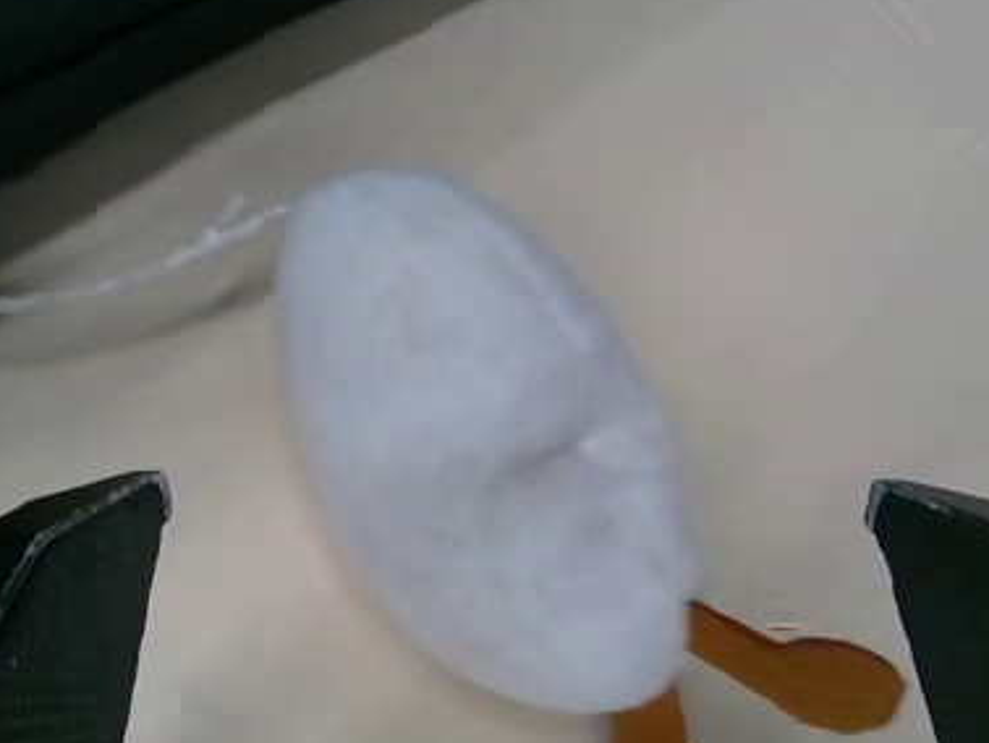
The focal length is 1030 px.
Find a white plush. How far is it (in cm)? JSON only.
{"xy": [485, 435], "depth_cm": 13.9}
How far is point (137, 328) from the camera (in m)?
0.170
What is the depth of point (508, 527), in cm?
14.2
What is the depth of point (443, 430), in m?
0.139
